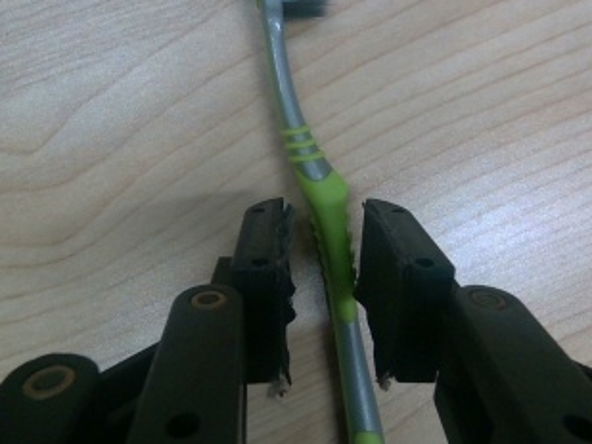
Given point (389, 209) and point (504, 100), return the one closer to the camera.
point (389, 209)
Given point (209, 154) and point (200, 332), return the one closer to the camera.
point (200, 332)
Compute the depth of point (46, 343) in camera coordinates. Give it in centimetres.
11.4 centimetres
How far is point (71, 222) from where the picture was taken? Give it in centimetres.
11.1 centimetres
